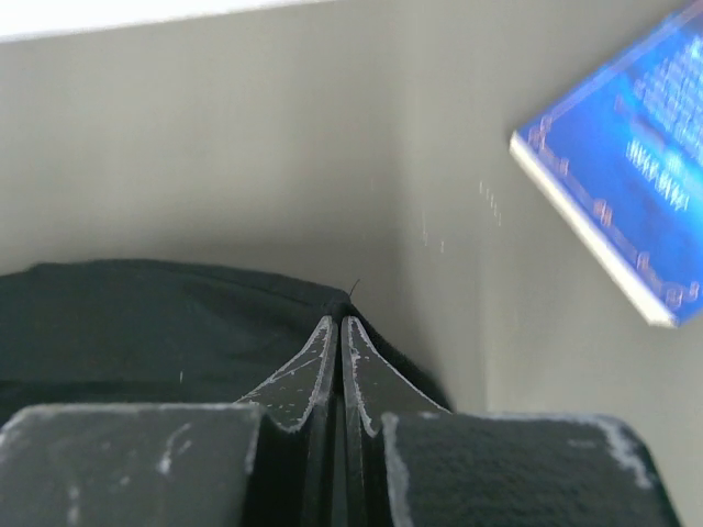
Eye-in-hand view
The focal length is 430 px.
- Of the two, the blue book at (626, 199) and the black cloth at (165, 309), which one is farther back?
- the black cloth
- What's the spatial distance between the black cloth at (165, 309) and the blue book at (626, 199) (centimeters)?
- About 33.3 cm apart.
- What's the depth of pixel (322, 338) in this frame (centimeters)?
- The camera is 11.7 cm from pixel (322, 338).
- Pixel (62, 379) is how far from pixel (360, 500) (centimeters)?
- About 38.6 cm.
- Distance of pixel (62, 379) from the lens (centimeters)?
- Its depth is about 35.5 cm.
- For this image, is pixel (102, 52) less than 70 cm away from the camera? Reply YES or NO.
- YES.
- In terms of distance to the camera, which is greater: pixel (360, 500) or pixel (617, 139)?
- Pixel (617, 139) sits farther back.
